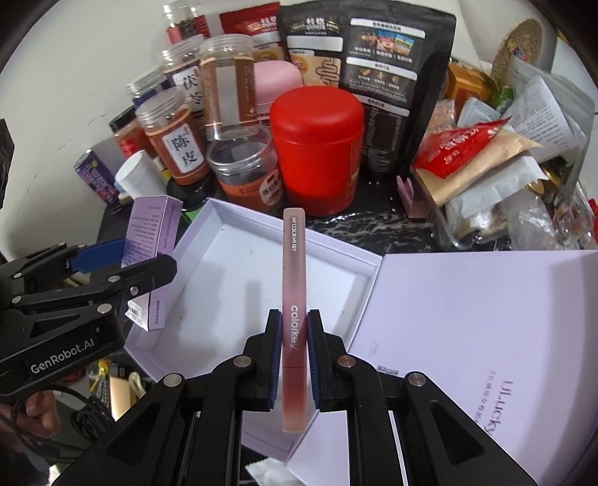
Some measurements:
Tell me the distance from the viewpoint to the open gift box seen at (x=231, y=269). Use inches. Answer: 11.3 inches
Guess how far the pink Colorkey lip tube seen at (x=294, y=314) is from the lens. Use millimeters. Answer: 118 millimeters
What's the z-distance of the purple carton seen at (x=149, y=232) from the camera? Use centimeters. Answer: 13.0 centimeters
